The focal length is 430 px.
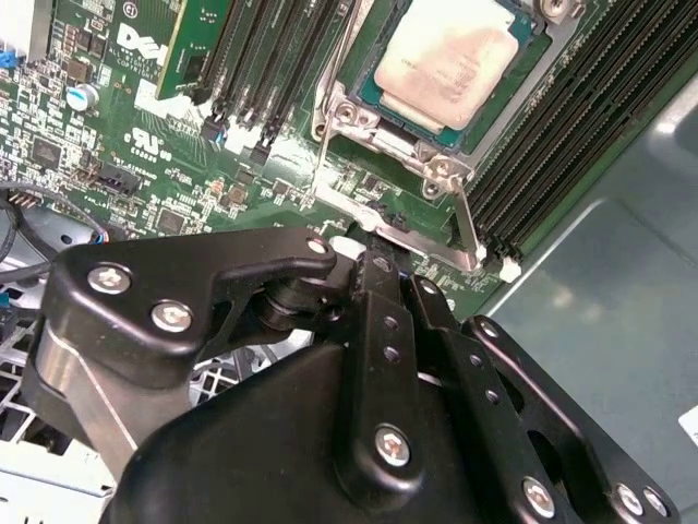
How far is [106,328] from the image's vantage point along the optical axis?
0.06 m

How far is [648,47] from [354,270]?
0.14m

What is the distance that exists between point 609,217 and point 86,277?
0.19 m

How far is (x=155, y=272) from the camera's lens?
0.251ft

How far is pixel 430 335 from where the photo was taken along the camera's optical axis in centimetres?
10.5

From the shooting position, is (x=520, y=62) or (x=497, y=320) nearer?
(x=520, y=62)

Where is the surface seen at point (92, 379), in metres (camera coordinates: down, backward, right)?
(0.018, -0.065, -0.038)

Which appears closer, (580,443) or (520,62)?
(580,443)

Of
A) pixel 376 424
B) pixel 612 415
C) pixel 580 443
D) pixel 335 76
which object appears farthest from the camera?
pixel 335 76

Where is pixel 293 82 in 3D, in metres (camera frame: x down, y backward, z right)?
(-0.070, -0.170, -0.021)

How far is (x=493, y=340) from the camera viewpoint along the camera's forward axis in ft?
0.38

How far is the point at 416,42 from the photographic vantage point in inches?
6.13

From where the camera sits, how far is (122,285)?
0.229 ft

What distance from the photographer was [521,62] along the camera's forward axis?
16.5cm

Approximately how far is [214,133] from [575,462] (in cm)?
15.4

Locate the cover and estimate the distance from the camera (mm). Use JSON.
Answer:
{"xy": [397, 143], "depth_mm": 179}

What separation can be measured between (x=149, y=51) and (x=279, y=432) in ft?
0.53

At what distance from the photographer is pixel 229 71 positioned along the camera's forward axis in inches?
6.51

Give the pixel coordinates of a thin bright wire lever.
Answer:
(466,218)

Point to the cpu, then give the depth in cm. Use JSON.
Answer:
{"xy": [446, 59], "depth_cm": 15.9}
